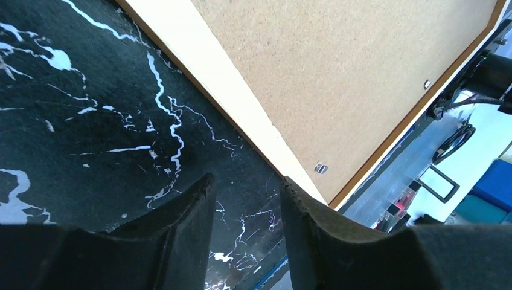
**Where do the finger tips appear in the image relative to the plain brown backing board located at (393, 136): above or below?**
below

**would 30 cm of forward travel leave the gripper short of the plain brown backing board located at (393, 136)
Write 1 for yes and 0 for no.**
0

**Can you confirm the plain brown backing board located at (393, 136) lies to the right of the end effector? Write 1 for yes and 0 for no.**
1

